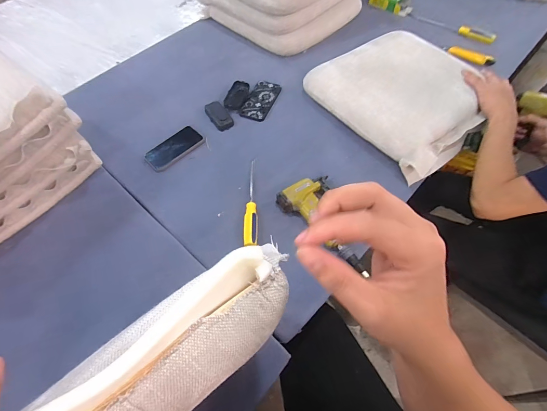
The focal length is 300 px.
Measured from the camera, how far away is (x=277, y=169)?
0.80 metres

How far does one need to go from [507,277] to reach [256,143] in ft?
2.75

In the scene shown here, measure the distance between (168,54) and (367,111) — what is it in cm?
73.7

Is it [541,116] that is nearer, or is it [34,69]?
[541,116]

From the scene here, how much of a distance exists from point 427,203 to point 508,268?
354 millimetres

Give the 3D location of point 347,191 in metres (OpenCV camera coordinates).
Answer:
(0.052, -0.010, 0.217)

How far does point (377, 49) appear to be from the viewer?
1001mm

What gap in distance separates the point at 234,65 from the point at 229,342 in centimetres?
99.0

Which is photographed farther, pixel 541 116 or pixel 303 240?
pixel 541 116

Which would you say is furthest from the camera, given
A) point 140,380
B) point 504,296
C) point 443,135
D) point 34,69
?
point 34,69

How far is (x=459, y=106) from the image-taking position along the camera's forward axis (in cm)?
87.2

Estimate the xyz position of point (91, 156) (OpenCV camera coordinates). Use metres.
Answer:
(-0.477, -0.128, 0.736)

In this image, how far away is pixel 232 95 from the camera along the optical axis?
92.0 centimetres

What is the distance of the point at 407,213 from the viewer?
0.22 meters

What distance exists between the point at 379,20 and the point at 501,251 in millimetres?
932

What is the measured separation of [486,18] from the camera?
51.62 inches

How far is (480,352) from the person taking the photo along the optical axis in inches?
55.39

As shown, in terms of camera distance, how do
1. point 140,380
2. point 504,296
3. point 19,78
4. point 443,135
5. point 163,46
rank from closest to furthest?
point 140,380, point 19,78, point 443,135, point 504,296, point 163,46

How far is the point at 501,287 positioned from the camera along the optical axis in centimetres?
94.3

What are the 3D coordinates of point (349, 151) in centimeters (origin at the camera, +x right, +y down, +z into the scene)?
(19.8, -14.2, 81.1)

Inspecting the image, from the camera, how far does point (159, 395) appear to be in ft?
0.61

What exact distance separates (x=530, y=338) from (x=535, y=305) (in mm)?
109
